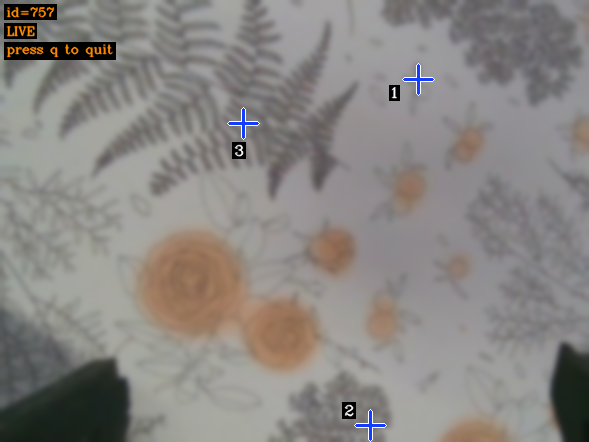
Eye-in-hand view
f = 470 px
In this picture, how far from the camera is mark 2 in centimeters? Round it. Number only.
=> 19
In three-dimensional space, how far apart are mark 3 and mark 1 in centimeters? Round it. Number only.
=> 8
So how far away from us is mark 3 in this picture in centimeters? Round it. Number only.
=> 19
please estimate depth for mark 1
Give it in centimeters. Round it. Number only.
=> 20
